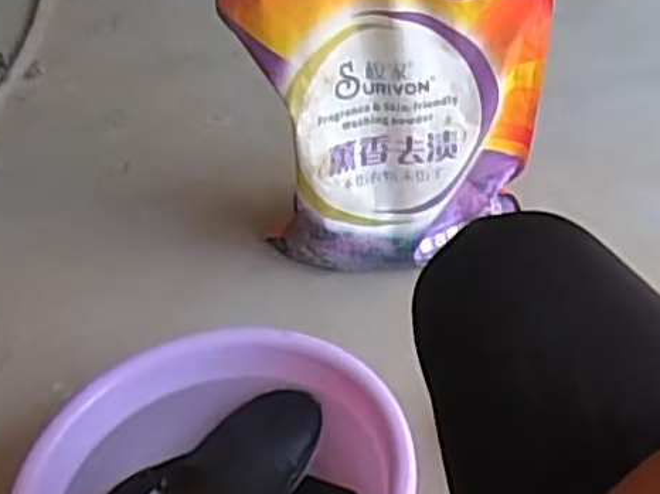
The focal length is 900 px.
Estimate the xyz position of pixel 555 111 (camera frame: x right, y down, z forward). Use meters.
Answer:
(0.370, -0.223, 1.440)

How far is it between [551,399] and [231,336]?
1.584 feet

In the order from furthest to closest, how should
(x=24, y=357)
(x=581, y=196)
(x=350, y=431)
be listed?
(x=581, y=196) → (x=24, y=357) → (x=350, y=431)

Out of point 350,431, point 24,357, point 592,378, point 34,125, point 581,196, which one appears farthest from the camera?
point 34,125

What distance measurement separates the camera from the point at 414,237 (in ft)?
3.62

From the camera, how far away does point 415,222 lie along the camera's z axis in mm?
1091

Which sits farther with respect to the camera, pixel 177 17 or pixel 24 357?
pixel 177 17

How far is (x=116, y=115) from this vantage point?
1487 millimetres

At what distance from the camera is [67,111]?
5.052 ft

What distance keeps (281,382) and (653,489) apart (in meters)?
0.61

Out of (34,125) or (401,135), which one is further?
(34,125)

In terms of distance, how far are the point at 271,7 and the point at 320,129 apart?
0.14 metres

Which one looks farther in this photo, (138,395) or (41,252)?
(41,252)

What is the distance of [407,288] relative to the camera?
1135mm

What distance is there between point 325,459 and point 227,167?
1.797 feet

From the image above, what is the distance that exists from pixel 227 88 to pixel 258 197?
30.5 cm

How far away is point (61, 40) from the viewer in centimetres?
171.4

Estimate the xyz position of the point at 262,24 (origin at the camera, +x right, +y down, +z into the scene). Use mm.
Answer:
(-71, -239, 974)

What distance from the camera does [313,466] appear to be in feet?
2.93

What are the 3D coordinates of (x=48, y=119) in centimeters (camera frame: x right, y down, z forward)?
(-45.0, -20.9, 152.6)

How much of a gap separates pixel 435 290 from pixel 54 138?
1111 millimetres

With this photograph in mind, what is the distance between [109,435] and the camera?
2.865 feet

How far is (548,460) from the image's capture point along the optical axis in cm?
50.2
